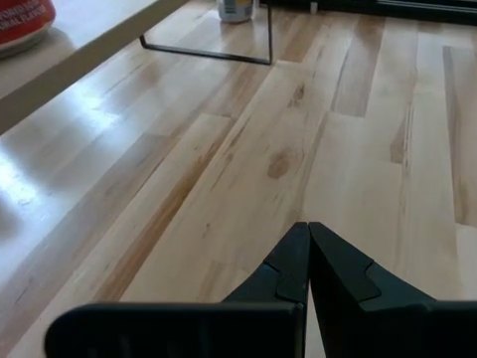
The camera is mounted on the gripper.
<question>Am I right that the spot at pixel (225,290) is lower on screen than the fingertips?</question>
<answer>yes</answer>
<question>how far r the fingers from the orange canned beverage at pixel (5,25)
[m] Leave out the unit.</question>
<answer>0.153</answer>
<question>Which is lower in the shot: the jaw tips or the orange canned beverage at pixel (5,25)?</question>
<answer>the jaw tips</answer>
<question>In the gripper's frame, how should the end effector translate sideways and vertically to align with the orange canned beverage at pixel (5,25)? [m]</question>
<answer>left 0.125 / up 0.071</answer>
